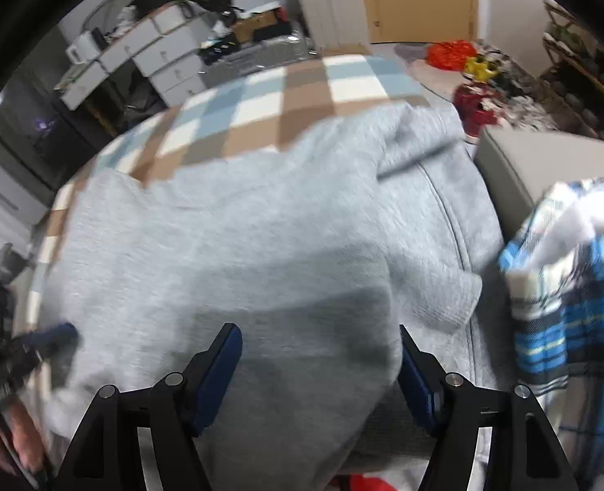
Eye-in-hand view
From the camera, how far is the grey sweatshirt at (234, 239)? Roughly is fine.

From the viewpoint of this photo, the grey sweatshirt at (234, 239) is 6 inches away.

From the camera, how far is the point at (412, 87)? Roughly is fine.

From the viewpoint of this photo, the point at (412, 87) is 10 inches away.

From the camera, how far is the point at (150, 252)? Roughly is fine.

From the viewpoint of this photo, the point at (150, 252) is 6 inches away.

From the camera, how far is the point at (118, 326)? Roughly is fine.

From the viewpoint of this photo, the point at (118, 326) is 5 inches away.

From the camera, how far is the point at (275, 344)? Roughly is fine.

From the viewpoint of this photo, the point at (275, 344) is 4 inches away.

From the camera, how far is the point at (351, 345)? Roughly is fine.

From the viewpoint of this photo, the point at (351, 345) is 4 inches away.

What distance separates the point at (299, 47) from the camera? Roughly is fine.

Looking through the camera, the point at (299, 47) is about 30 inches away.

